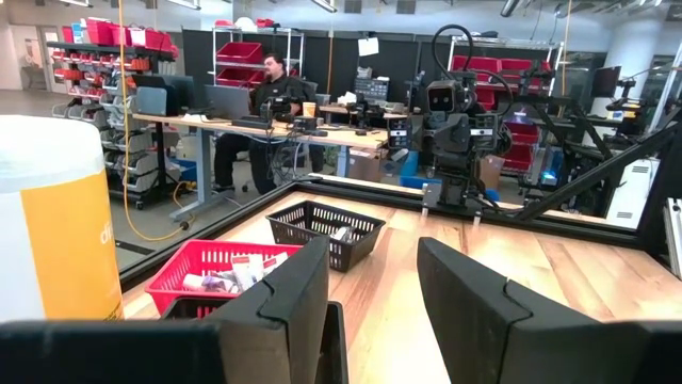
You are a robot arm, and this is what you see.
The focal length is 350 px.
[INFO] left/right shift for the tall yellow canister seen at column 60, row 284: 183 mm to the left
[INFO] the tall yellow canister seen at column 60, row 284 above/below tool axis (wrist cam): 66 mm down
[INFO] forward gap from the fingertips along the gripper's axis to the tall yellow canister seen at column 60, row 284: 79 mm
